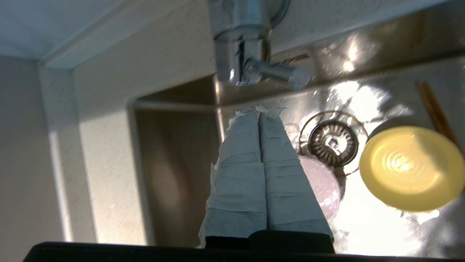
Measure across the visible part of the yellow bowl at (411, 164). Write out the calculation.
True span ≈ 12.6 cm
Opposite edges: (410, 211), (413, 126)
Span in pixels = sqrt((413 - 410)^2 + (211 - 126)^2) = 85 px
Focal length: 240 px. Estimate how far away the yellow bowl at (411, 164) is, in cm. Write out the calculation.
Depth = focal length * true span / span in pixels = 240 * 12.6 / 85 = 35.6 cm
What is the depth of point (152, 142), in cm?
42.2
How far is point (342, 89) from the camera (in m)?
0.397
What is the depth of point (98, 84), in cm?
41.8
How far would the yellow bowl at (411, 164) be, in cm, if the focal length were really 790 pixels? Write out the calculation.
Depth = focal length * true span / span in pixels = 790 * 12.6 / 85 = 117.1 cm
